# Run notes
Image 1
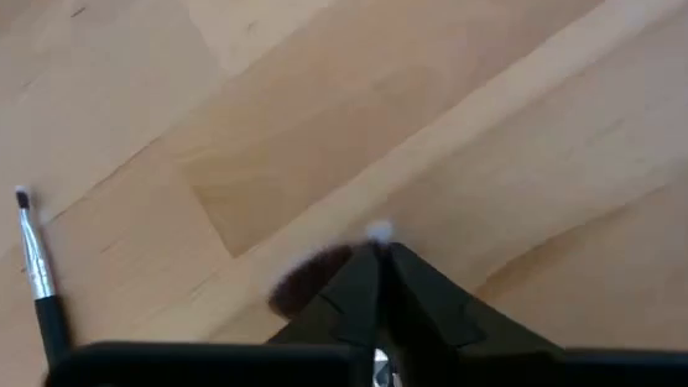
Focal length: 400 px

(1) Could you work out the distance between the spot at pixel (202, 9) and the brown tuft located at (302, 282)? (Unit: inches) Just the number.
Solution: 3.5
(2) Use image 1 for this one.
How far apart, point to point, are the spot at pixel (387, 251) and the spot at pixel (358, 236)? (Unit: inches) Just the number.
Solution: 0.4
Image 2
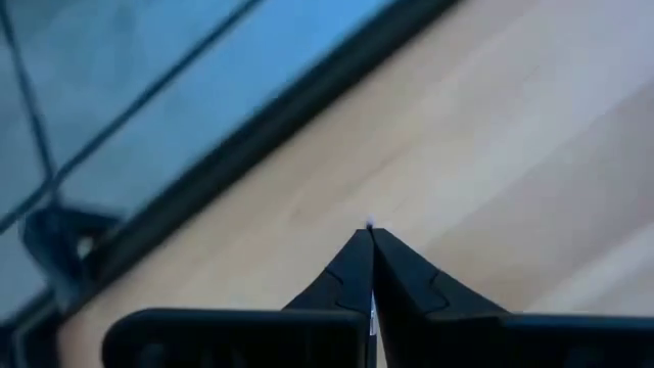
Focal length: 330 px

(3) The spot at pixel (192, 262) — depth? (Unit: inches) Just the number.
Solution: 8.2
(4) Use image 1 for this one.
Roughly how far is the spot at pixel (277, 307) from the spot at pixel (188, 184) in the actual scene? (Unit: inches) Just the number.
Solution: 1.7
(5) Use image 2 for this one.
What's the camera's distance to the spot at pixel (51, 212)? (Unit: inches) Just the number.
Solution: 9.1
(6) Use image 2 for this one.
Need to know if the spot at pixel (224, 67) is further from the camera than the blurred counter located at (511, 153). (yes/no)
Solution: yes
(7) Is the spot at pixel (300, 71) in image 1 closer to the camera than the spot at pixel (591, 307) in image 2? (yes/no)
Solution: yes
